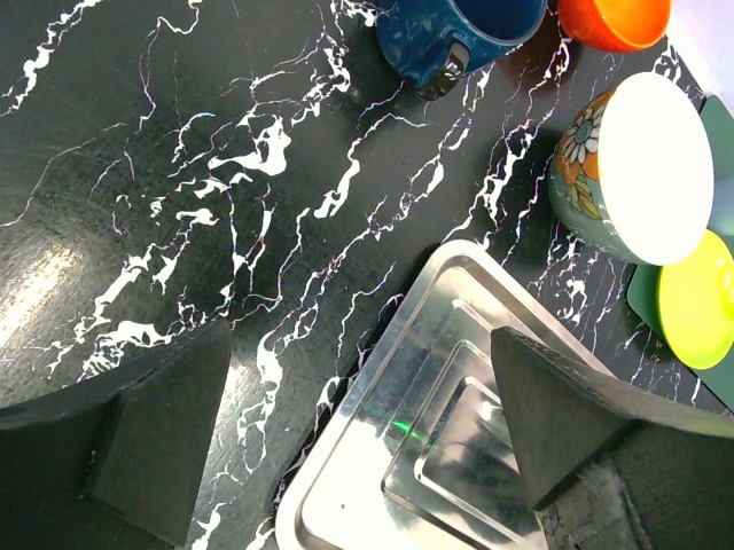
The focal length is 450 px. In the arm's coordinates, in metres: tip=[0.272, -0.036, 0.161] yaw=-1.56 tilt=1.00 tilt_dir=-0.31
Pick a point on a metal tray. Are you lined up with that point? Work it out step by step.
Metal tray: at (411, 466)
Going straight down, the gripper lands at: (257, 319)
Gap right in the picture ≈ 0.117 m
Gap up in the picture ≈ -0.110 m
Picture right, in the arm's axes = (cos(yaw), sin(yaw)) = (cos(-1.56), sin(-1.56)) = (0.011, -1.000)
Picture up, in the arm's axes = (-sin(yaw), cos(yaw)) = (1.000, 0.011)
Move = gap right * picture right + gap up * picture up = 0.117 * (0.011, -1.000) + (-0.110) * (1.000, 0.011) = (-0.109, -0.118) m
Goal = tip + move = (0.272, -0.036) + (-0.109, -0.118) = (0.163, -0.154) m
Length of the move = sqrt((-0.109)^2 + (-0.118)^2) = 0.161 m
Lined up (within 0.02 m)? 0.161 >= 0.02, so no
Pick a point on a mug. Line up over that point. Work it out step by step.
Mug: at (631, 171)
Going straight down, the gripper lands at: (257, 319)
Gap right in the picture ≈ 0.263 m
Gap up in the picture ≈ 0.115 m
Picture right, in the arm's axes = (cos(yaw), sin(yaw)) = (cos(-1.56), sin(-1.56)) = (0.011, -1.000)
Picture up, in the arm's axes = (-sin(yaw), cos(yaw)) = (1.000, 0.011)
Move = gap right * picture right + gap up * picture up = 0.263 * (0.011, -1.000) + 0.115 * (1.000, 0.011) = (0.118, -0.262) m
Goal = tip + move = (0.272, -0.036) + (0.118, -0.262) = (0.390, -0.298) m
Length of the move = sqrt(0.118^2 + (-0.262)^2) = 0.287 m
Lined up to begin with (within 0.02 m)? 0.287 >= 0.02, so no
